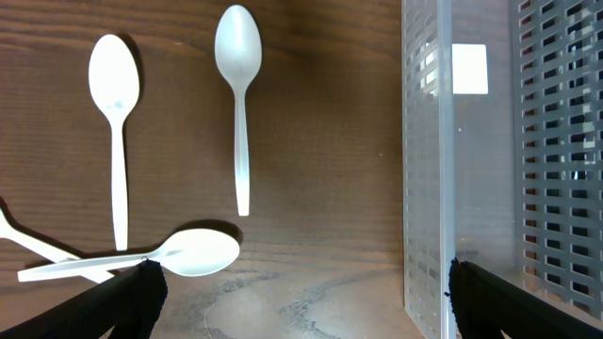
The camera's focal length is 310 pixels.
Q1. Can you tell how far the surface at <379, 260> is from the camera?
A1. 26.2 cm

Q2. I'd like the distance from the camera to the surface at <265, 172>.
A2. 25.6 cm

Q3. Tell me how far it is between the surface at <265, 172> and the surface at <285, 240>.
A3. 5.9 cm

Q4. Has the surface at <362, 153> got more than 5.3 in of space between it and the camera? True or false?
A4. true

